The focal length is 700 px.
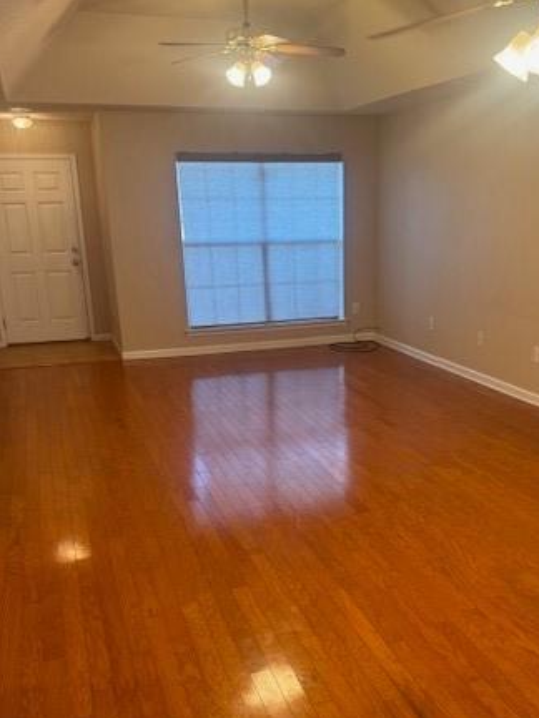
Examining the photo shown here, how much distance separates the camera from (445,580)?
109 inches

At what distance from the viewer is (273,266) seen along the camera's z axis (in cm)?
766

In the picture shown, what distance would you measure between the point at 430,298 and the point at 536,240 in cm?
171

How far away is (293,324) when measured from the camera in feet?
25.6

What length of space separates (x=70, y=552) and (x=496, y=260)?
407cm

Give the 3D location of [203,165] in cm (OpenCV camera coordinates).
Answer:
(-65, -193, 729)

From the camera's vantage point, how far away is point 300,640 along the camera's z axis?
2.41 m

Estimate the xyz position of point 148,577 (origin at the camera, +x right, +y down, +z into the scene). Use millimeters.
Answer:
(-510, 928, 2927)

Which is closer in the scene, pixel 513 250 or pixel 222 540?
pixel 222 540

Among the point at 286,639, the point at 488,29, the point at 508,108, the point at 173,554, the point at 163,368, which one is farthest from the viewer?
the point at 163,368

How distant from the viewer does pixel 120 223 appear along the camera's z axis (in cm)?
714

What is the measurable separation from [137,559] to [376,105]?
5053 mm

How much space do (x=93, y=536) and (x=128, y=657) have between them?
106 centimetres

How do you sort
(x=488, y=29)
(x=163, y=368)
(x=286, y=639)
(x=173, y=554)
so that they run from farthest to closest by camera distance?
(x=163, y=368) > (x=488, y=29) > (x=173, y=554) > (x=286, y=639)

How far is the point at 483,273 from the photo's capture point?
5.86 meters

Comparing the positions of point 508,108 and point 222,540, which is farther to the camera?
point 508,108

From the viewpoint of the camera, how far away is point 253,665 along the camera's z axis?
2.28 metres

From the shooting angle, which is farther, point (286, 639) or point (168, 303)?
point (168, 303)

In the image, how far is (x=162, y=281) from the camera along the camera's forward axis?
734 centimetres

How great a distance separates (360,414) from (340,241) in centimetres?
312

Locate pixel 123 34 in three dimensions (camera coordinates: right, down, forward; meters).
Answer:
(-1.16, -2.61, 6.00)

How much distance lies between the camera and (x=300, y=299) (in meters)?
7.82

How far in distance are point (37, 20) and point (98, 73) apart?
164 centimetres
